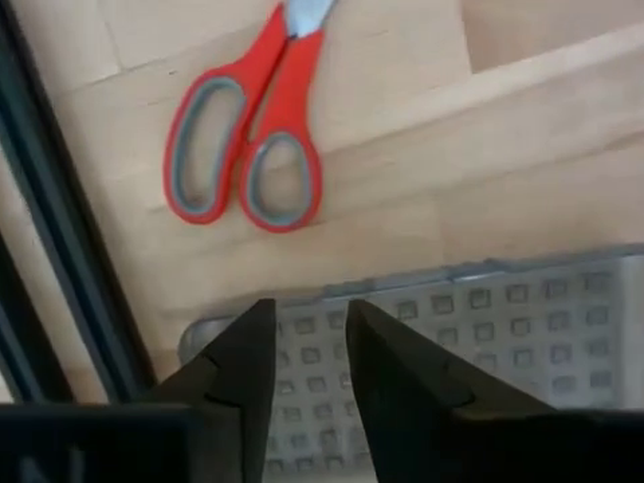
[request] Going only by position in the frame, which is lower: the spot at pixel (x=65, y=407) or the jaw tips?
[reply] The spot at pixel (x=65, y=407)
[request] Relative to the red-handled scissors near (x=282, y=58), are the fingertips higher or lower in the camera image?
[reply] Lower
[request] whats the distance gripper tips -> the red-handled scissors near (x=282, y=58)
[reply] Approx. 4.8 inches
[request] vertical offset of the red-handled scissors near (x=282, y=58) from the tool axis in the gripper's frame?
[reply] 2.7 inches up
